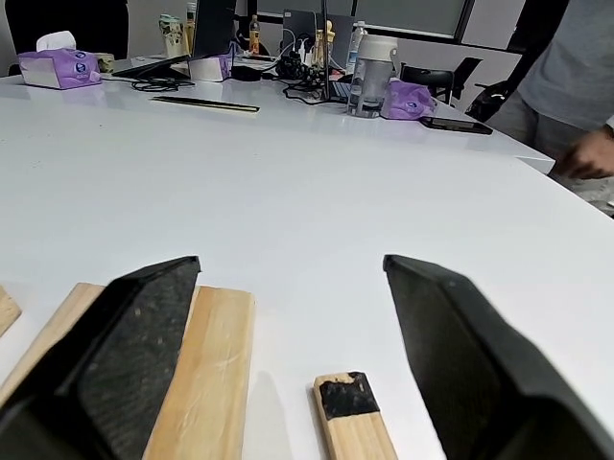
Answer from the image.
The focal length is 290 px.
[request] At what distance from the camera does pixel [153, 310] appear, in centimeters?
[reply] 7.1 centimeters.
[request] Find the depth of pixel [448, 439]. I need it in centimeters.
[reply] 6.5 centimeters.
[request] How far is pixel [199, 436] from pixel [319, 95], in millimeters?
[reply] 860 millimeters.
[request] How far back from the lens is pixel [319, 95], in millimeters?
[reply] 807 millimeters.
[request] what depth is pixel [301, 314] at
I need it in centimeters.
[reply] 17.6 centimeters.
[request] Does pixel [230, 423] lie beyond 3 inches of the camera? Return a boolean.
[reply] True
